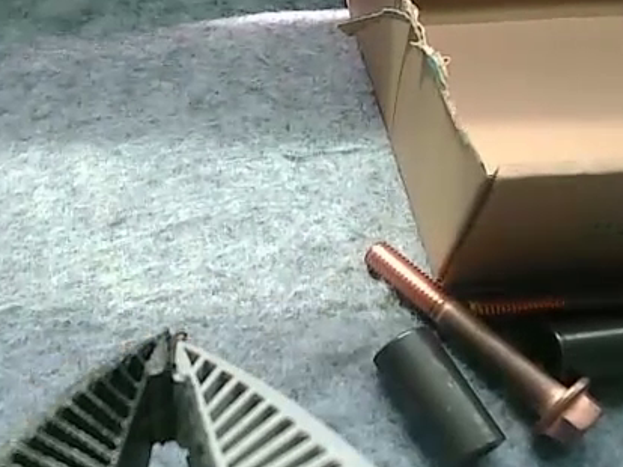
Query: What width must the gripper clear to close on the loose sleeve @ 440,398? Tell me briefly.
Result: Roughly 18 mm.
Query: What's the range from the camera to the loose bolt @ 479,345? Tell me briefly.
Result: About 185 mm from the camera.
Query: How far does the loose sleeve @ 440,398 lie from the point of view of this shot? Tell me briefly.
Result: About 170 mm from the camera.
